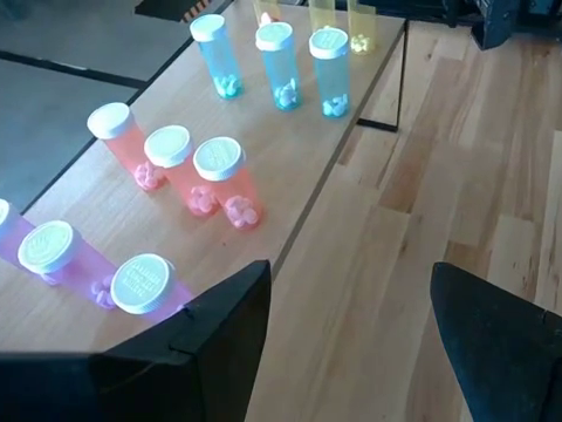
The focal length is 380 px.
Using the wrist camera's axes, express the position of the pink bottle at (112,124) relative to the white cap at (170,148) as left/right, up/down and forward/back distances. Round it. left 0.04 m, up 0.02 m, forward 0.02 m
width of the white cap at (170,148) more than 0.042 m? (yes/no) no
